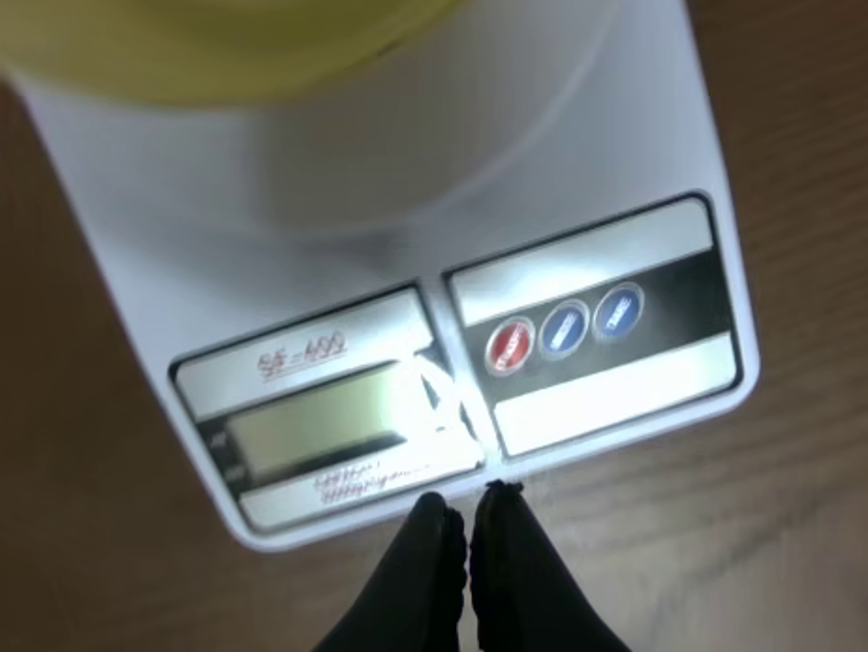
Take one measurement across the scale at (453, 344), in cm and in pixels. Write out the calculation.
True span ≈ 15.1 cm
Opposite edges: (124, 323), (723, 177)
Apparent span = √((723 - 124)² + (323 - 177)²) = 617 px
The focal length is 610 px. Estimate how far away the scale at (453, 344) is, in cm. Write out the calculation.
Depth = focal length × true span / apparent span = 610 × 15.1 / 617 = 14.9 cm
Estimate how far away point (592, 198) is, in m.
0.147
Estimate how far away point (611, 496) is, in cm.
18.6
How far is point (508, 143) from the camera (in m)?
0.142
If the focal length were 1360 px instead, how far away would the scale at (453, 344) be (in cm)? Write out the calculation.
Depth = focal length × true span / apparent span = 1360 × 15.1 / 617 = 33.3 cm
